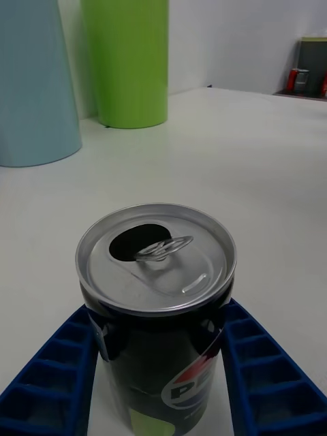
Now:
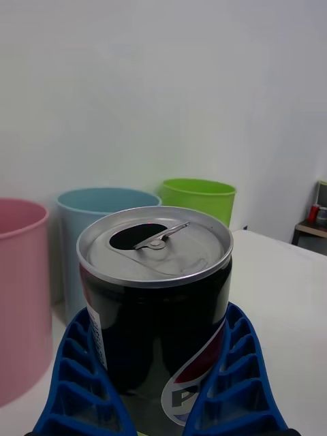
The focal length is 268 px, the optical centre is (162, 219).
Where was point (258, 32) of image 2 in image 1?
out of view
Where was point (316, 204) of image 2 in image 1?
[296, 68]
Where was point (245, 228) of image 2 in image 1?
[210, 86]
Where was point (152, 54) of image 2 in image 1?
out of view
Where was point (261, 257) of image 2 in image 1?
[220, 104]
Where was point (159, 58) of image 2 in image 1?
out of view
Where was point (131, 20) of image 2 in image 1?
out of view
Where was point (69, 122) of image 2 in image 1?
out of view
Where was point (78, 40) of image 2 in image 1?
out of view
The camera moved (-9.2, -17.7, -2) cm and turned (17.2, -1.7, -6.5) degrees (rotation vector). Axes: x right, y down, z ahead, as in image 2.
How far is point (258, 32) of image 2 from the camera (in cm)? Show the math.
Match in image 1: out of view, so can't triangulate
Depth ~ 71.9 cm
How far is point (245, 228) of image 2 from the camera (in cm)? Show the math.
Match in image 1: (210, 86)
Lens distortion: small
Without the rotation = (210, 86) rotated by (-17.2, 1.7, 6.5) degrees = (223, 181)
Shift in y = 181 - 228 = -47 px
Pixels from centre = 181 - 219 = -38 px
Depth = (focal length * move down - pixels from centre * move ahead) / shift = (268 * (-17.7) - (-38) * (-2)) / (-47) = (-4743.6 - 76) / (-47) = -4819.6 / (-47) = 102.5 cm
